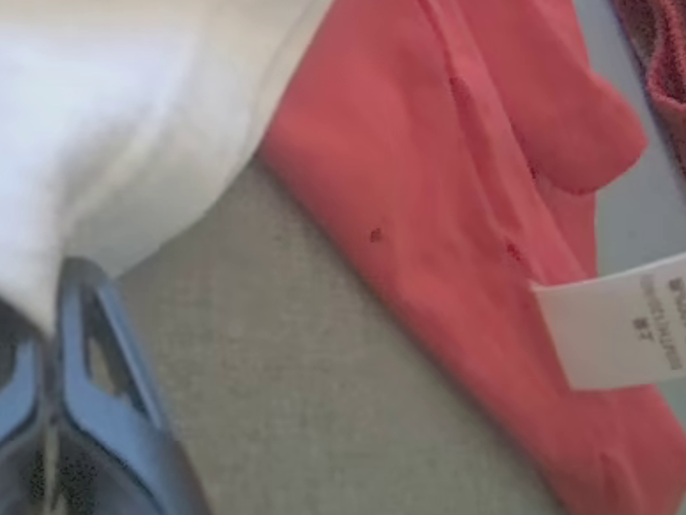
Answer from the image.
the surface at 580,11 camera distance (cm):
38
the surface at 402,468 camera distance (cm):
18
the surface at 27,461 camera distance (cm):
7
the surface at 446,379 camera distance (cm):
20
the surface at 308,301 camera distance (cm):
16
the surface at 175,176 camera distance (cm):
12
